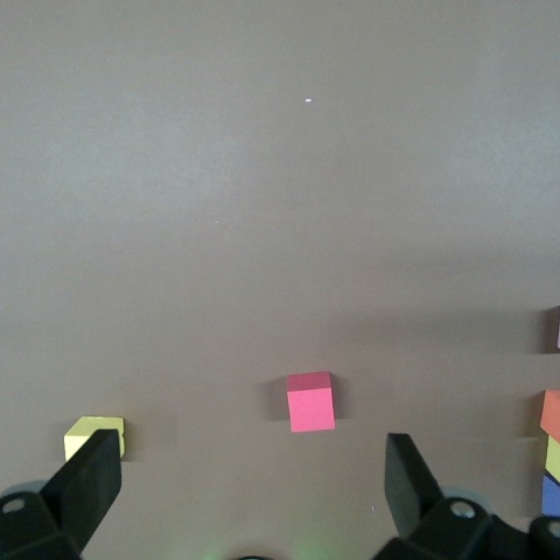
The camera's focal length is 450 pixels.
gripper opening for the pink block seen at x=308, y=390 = 5.8 cm
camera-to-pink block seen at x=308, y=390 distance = 60.6 cm
